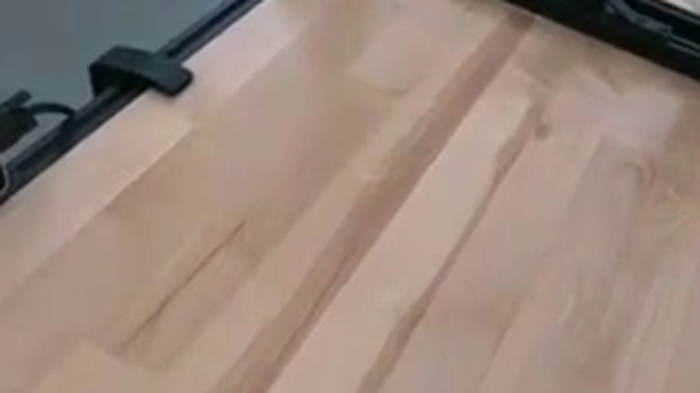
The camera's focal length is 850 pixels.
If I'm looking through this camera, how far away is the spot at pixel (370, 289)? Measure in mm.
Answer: About 485 mm.
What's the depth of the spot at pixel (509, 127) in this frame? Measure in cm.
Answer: About 61.1 cm.
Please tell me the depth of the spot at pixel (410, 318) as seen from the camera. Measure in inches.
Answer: About 18.6 in.
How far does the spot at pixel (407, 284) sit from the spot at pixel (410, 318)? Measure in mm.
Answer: About 26 mm.
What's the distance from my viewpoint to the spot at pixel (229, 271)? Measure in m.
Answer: About 0.484 m.
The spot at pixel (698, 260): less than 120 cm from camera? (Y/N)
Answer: Y.
